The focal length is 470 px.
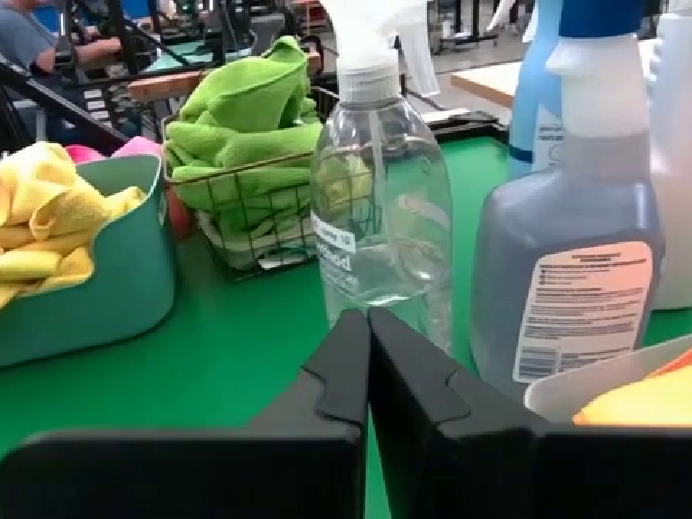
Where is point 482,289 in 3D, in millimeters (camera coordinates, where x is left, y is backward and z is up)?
(-85, -300, -18)

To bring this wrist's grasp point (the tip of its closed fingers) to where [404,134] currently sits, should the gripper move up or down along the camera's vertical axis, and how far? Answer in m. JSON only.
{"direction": "up", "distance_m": 0.083}

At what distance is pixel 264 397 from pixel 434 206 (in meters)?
0.184

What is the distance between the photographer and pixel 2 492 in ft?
0.112

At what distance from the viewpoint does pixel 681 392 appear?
200mm

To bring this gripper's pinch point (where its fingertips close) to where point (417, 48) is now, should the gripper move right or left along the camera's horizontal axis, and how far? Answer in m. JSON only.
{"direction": "right", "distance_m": 0.028}

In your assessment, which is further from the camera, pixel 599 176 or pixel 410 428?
pixel 599 176

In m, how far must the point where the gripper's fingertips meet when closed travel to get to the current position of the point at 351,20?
0.177

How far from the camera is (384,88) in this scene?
23.7cm

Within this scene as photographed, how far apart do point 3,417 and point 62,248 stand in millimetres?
137

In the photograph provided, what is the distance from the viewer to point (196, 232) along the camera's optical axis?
1.892 ft

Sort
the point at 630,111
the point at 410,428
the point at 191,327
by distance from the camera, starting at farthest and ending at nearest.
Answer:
the point at 191,327 > the point at 630,111 > the point at 410,428

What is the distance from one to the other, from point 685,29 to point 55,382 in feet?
1.660

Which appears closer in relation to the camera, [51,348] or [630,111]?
[630,111]

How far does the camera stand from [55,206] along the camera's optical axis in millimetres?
345

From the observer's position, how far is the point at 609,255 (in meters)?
0.246

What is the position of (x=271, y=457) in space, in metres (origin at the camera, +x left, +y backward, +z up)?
(0.006, -0.034, -0.015)

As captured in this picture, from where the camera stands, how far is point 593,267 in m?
0.249

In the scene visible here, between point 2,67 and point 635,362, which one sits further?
point 2,67

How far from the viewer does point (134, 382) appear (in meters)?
0.363

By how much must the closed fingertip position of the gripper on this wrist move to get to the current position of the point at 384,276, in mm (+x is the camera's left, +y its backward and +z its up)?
(-18, -157, 9)

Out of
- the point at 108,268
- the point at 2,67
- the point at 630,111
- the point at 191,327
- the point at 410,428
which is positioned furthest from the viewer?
the point at 2,67

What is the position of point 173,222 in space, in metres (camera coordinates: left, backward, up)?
(0.206, -0.547, 0.044)

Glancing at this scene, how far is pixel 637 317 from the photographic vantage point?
269mm

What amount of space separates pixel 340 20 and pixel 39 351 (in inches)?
14.33

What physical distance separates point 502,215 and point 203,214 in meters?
0.284

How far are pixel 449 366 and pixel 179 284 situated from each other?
1.465ft
